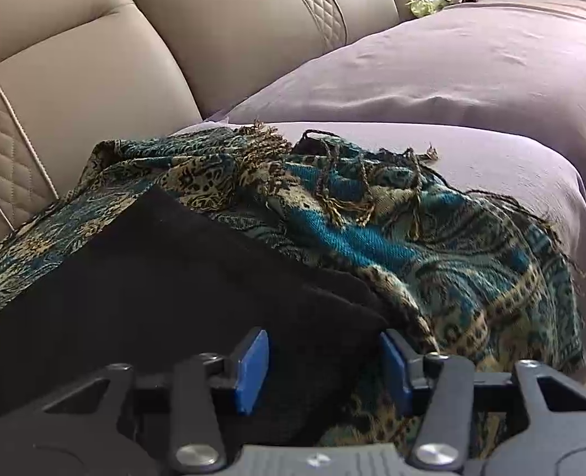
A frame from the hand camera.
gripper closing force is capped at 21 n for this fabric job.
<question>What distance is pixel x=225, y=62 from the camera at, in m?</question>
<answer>Approximately 0.661m.</answer>
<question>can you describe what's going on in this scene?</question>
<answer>a gripper with blue pads is reaching toward a piece of black fabric lying on top of a teal and tan patterned cloth with tassels. behind them is a beige padded seat with stitched diamond sections, and pale lilac fabric covers a rounded shape on the right.</answer>
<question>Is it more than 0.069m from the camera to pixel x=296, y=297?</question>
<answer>Yes.</answer>
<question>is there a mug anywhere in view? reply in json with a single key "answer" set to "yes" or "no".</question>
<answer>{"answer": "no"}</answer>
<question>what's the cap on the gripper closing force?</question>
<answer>the closing force is capped at 21 n.</answer>
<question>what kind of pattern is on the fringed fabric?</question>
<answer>it has a paisley-style pattern with swirling shapes.</answer>
